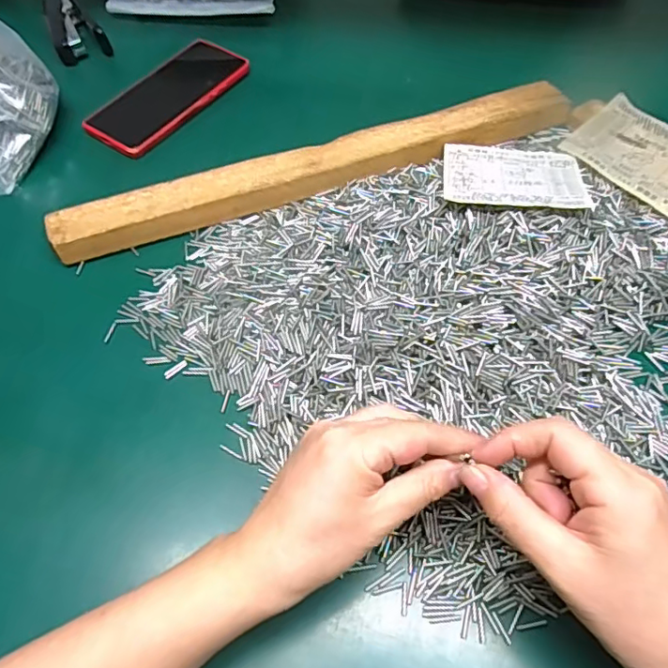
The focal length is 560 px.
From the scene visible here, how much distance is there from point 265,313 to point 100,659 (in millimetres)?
232

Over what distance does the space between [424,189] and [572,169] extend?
123mm

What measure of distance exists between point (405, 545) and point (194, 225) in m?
0.29

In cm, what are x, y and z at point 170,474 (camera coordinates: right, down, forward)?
(-10.4, 9.0, 35.5)

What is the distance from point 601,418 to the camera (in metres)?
0.35

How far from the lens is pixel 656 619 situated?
0.22m

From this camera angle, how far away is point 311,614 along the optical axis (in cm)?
31.1

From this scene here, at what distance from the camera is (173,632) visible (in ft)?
0.81

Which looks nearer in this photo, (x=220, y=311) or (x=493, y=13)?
(x=220, y=311)

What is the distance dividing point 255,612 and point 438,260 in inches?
10.86

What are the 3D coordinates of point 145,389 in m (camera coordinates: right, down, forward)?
(-0.131, 0.039, 0.388)

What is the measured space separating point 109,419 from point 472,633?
26.2 centimetres

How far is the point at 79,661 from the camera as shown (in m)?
0.25

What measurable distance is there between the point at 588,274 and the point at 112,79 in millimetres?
558

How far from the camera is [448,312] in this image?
1.270 ft

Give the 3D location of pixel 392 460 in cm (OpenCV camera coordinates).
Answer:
(2.7, 5.9, 26.0)

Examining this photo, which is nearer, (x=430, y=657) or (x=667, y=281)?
(x=430, y=657)

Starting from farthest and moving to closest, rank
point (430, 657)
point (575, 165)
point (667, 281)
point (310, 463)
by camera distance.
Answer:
point (575, 165), point (667, 281), point (430, 657), point (310, 463)

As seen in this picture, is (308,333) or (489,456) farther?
(308,333)

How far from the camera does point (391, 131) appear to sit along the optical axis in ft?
1.58

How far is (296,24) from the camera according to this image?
0.63 m

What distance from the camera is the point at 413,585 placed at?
31.5cm

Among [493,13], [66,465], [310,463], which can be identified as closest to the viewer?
[310,463]
